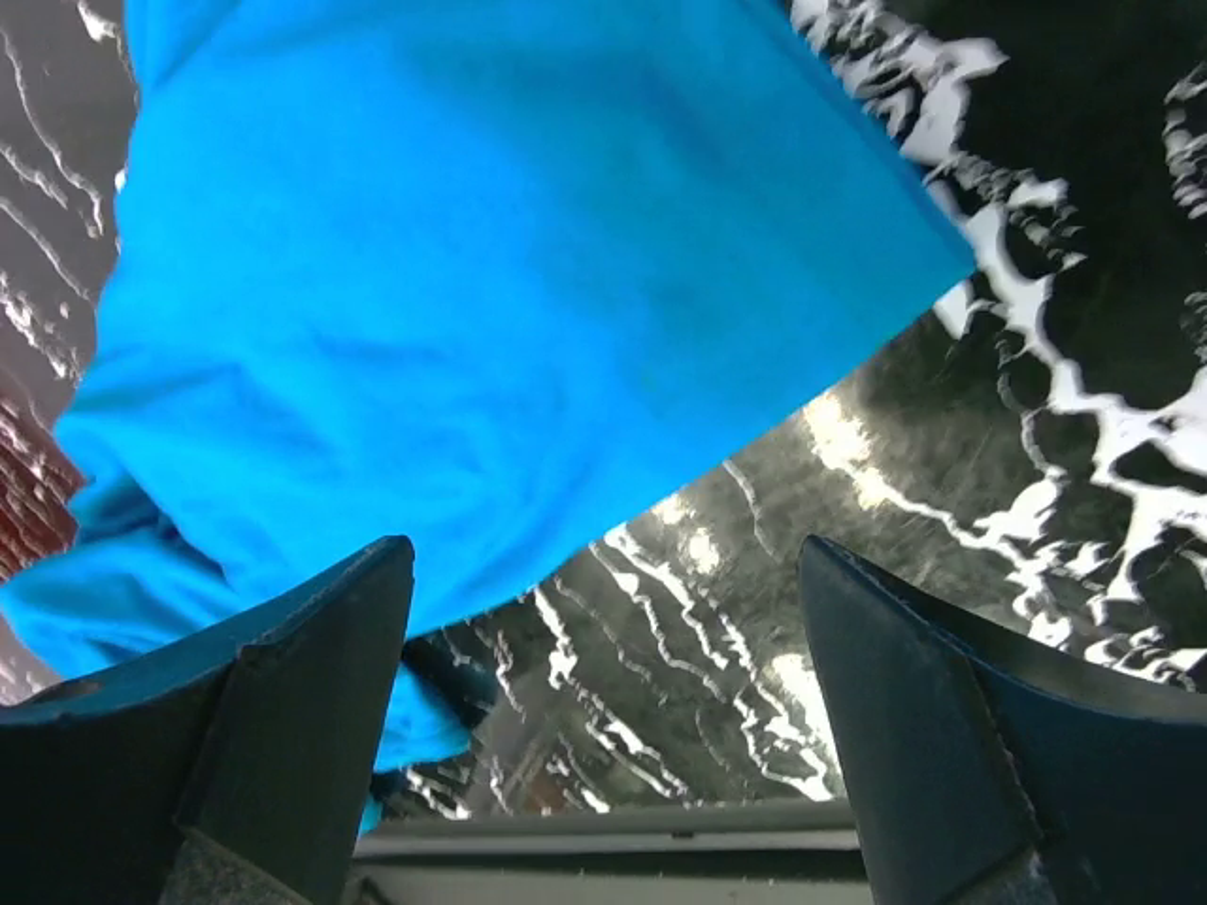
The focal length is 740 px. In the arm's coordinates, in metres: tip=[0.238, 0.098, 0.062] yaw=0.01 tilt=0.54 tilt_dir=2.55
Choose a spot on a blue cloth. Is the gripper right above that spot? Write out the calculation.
Blue cloth: at (476, 268)
Going straight down, the gripper lands at: (680, 455)
Error right in the picture ≈ -0.050 m
Error up in the picture ≈ 0.041 m
Picture right, in the arm's axes = (cos(yaw), sin(yaw)) = (cos(0.01), sin(0.01)) = (1.000, 0.010)
Picture up, in the arm's axes = (-sin(yaw), cos(yaw)) = (-0.010, 1.000)
Move = error right * picture right + error up * picture up = -0.050 * (1.000, 0.010) + 0.041 * (-0.010, 1.000) = (-0.050, 0.041) m
Goal = tip + move = (0.238, 0.098) + (-0.050, 0.041) = (0.188, 0.139) m
Distance to move = sqrt((-0.050)^2 + 0.041^2) = 0.065 m
Lined up (within 0.02 m)? 0.065 >= 0.02, so no
